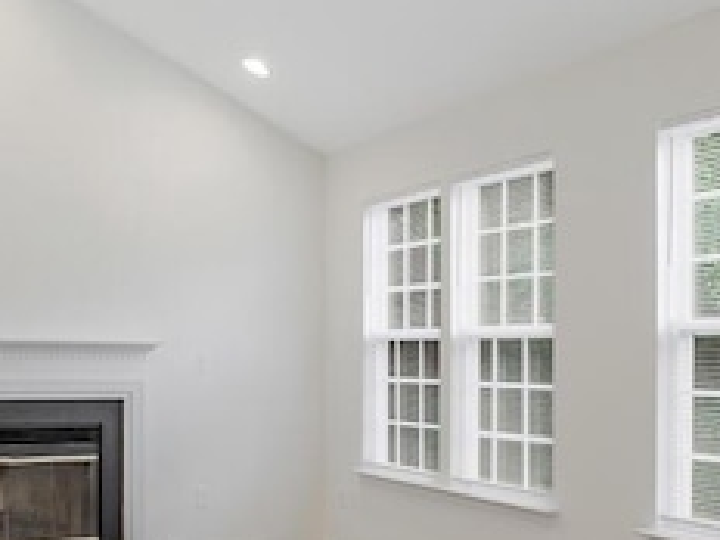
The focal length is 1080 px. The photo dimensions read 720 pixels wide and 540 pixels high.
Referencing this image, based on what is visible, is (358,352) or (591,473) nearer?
(591,473)

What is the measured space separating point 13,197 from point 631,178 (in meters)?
3.47

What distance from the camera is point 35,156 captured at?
607 centimetres

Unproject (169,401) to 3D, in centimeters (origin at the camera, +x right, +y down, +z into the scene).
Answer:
(-111, 78, 625)

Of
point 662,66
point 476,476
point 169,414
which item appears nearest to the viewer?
point 662,66

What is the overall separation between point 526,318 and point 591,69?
115cm

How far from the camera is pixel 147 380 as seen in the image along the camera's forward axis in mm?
6184

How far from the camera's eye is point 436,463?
18.3ft

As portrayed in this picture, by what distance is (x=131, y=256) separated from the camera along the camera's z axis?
6246 mm

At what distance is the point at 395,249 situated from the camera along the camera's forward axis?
6.09 m

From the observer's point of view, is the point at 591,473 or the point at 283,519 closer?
the point at 591,473

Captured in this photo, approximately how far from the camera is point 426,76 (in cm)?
522

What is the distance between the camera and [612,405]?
13.6ft

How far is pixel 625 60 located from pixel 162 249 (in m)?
3.09

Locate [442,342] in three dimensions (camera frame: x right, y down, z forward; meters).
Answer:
(0.42, 0.38, 5.44)

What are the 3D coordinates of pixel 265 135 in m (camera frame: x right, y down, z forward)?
(-0.57, -0.80, 6.64)

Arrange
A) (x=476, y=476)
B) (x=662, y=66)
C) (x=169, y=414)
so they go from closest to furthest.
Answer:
1. (x=662, y=66)
2. (x=476, y=476)
3. (x=169, y=414)

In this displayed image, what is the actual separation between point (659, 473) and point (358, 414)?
8.36 feet

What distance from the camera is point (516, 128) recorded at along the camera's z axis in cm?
489

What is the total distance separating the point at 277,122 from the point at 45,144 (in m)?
1.36

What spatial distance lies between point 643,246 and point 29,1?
12.5ft

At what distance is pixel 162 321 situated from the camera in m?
6.29

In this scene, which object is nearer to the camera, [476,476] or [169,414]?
[476,476]
